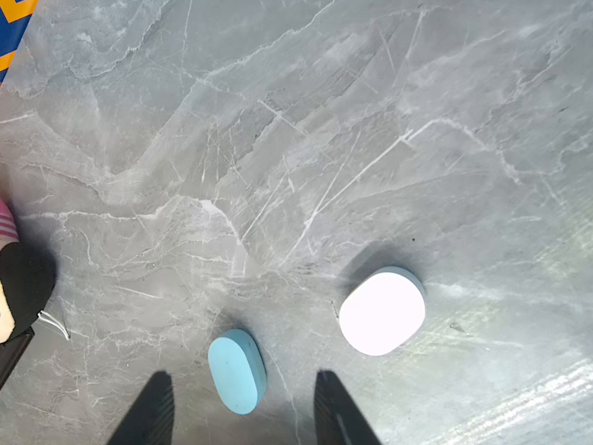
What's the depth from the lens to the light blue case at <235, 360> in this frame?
about 295 mm
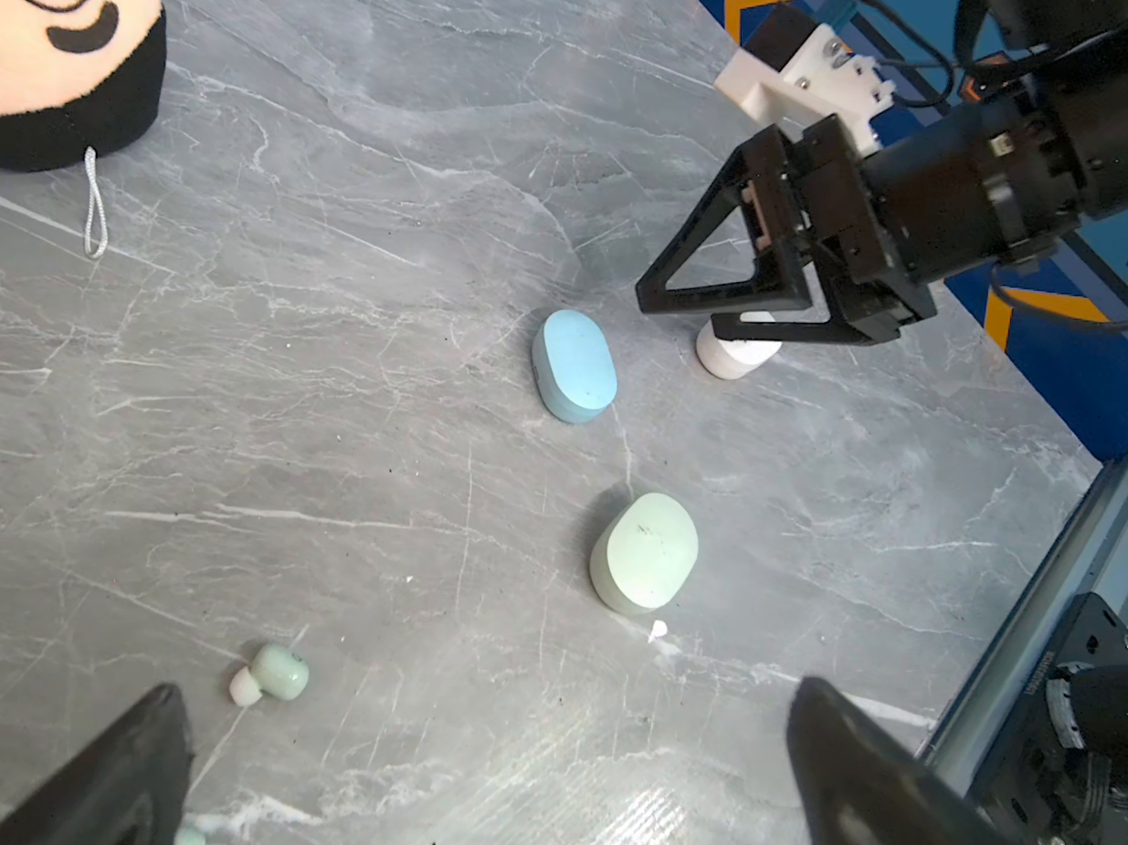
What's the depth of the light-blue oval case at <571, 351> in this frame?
about 336 mm
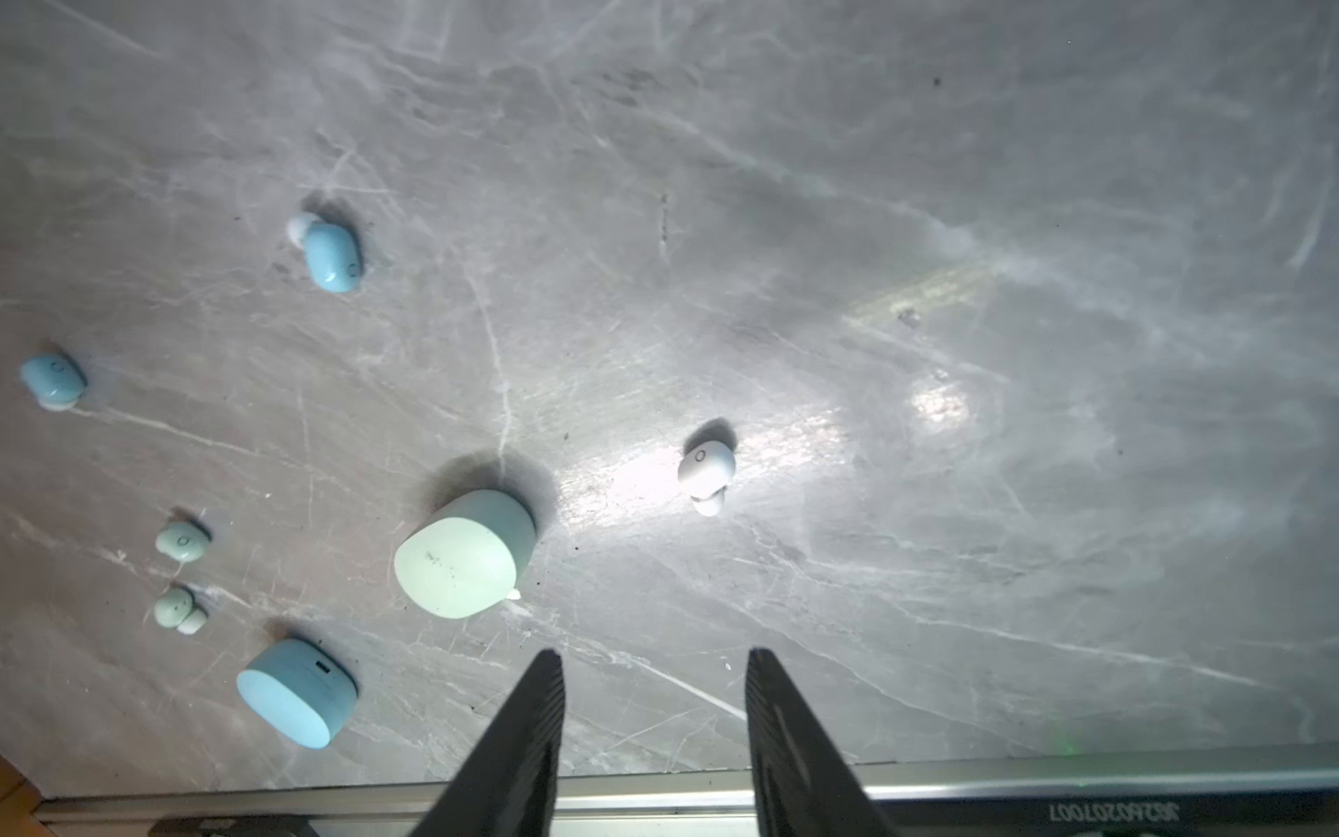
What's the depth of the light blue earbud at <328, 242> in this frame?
about 157 mm
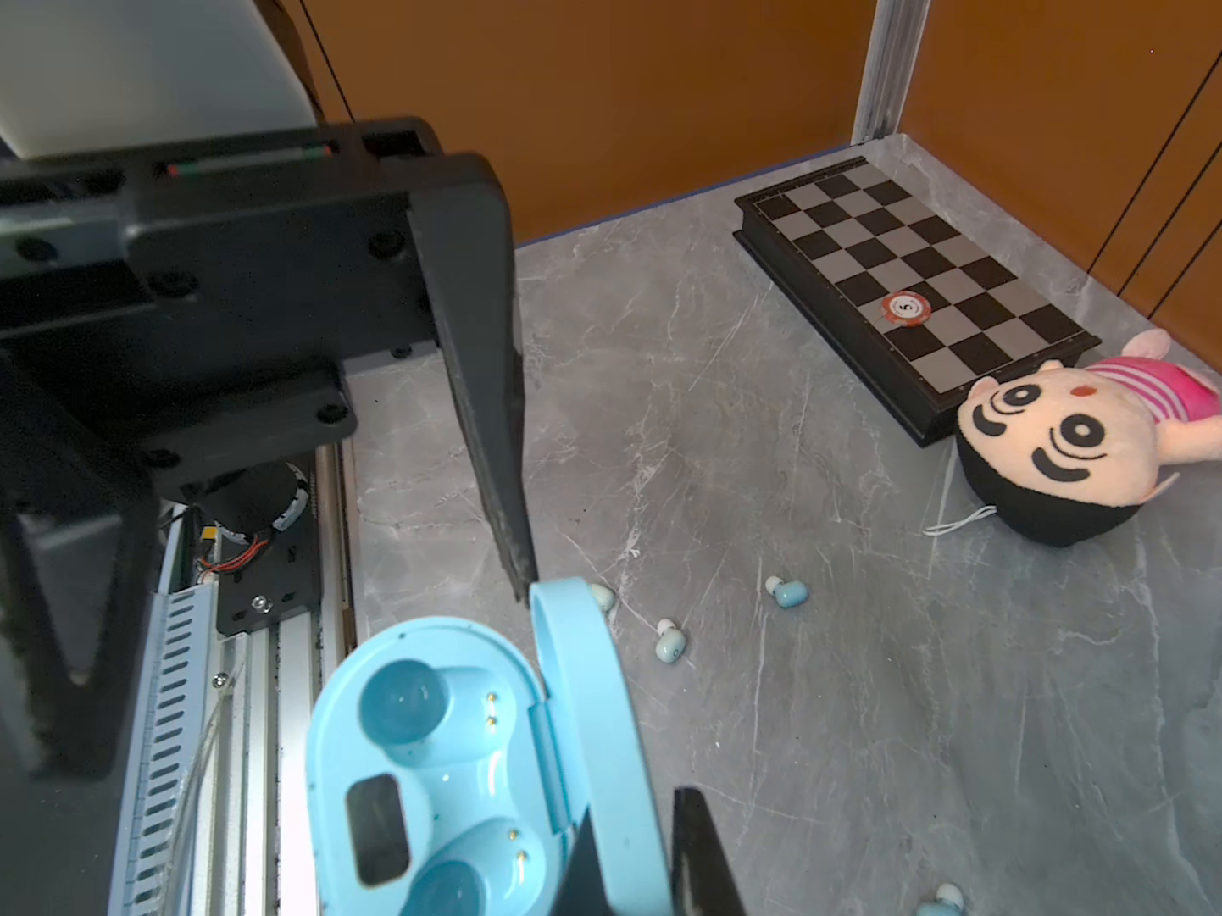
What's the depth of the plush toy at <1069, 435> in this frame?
about 343 mm
